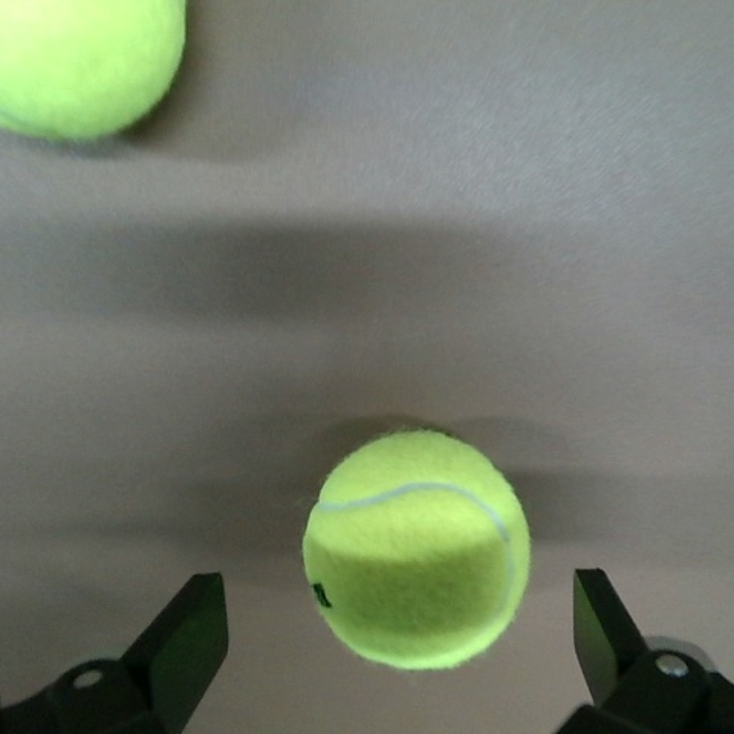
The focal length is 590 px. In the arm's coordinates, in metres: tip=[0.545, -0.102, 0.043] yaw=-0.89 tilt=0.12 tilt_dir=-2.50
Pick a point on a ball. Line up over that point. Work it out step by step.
Ball: pixel (419, 549)
Going straight down, the gripper lands at: (400, 584)
Gap right in the image ~ 0.006 m
Gap up in the image ~ 0.015 m
Image right, in the arm's axes = (cos(yaw), sin(yaw)) = (cos(-0.89), sin(-0.89)) = (0.629, -0.777)
Image up, in the arm's axes = (-sin(yaw), cos(yaw)) = (0.777, 0.629)
Move = gap right * image right + gap up * image up = 0.006 * (0.629, -0.777) + 0.015 * (0.777, 0.629) = (0.015, 0.005) m
Target = tip + move = (0.545, -0.102) + (0.015, 0.005) = (0.560, -0.097) m
Length of the move = sqrt(0.015**2 + 0.005**2) = 0.016 m
Lined up already (within 0.02 m)? 0.016 < 0.02, so yes
